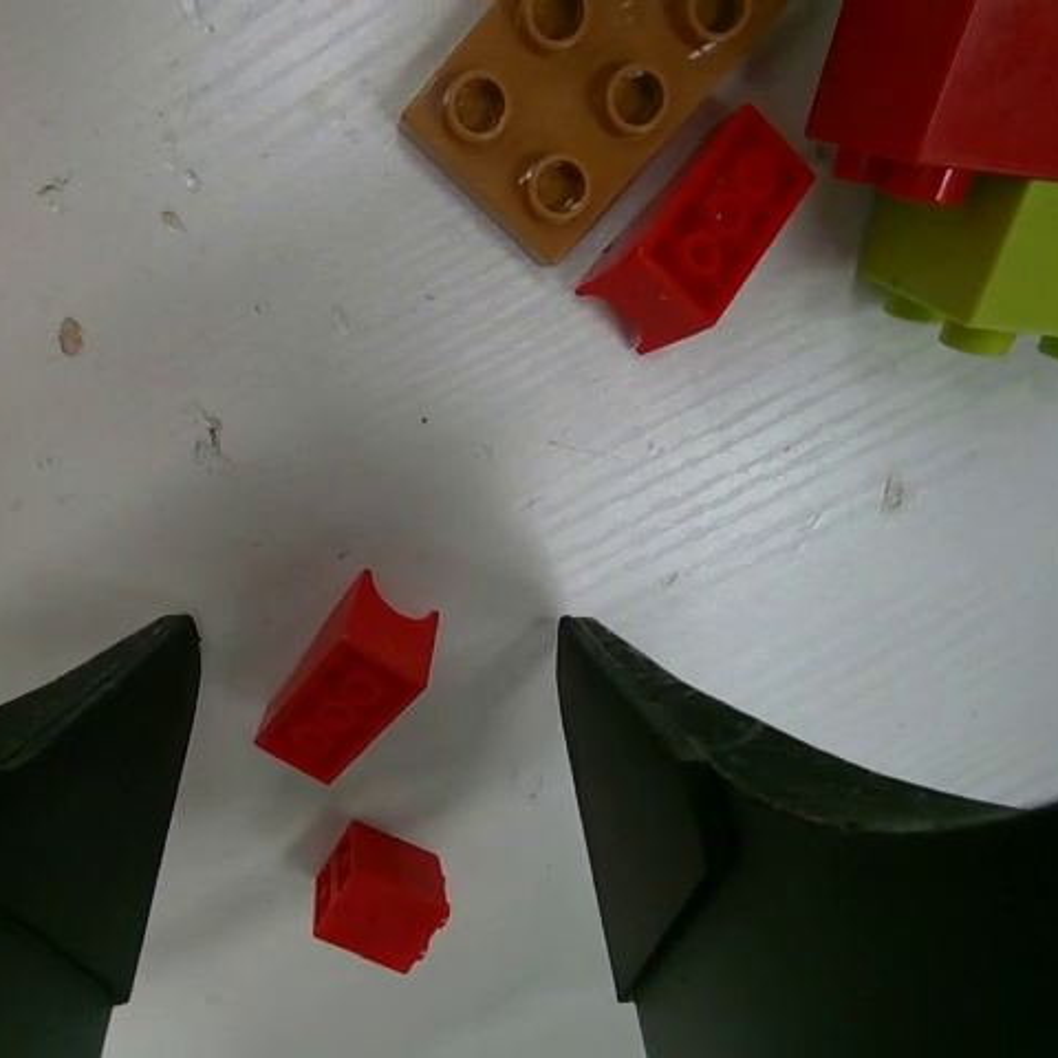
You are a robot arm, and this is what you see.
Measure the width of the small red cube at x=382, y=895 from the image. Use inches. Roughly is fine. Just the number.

1

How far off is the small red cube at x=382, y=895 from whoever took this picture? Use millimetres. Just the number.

153

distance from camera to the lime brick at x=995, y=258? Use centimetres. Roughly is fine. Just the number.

11

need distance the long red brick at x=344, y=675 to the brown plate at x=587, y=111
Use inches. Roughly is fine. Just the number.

4

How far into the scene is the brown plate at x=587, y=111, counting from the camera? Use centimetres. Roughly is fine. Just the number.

12

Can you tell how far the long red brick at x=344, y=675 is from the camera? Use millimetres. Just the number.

139

